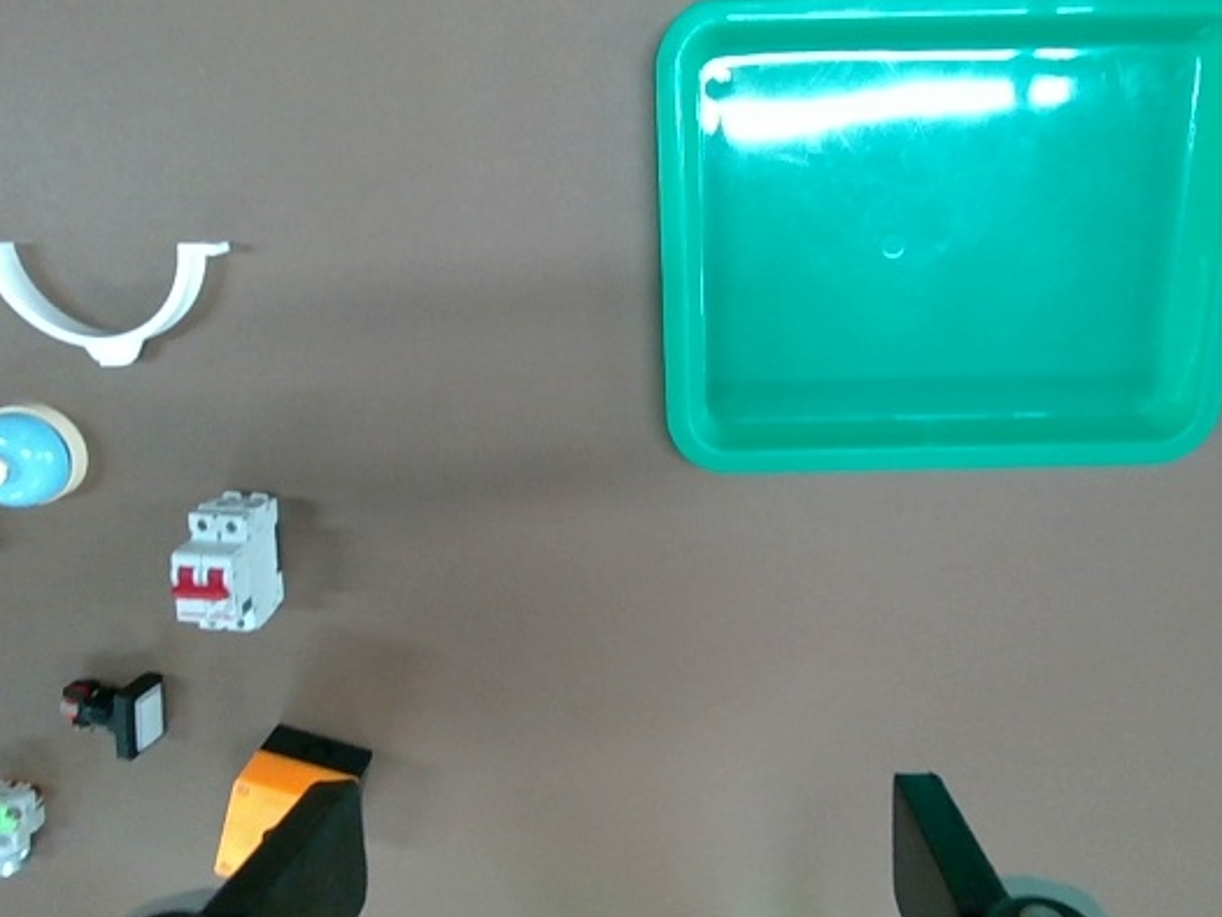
Is the breaker located at <224, 571>'s width under 10 centimeters?
Yes.

How far away from the viewer does the white curved bracket sit (centimetres)?
53.9 centimeters.

How far from the breaker located at <224, 571> is the green tray located at <957, 210> (centimetres)?
48.0 centimeters.

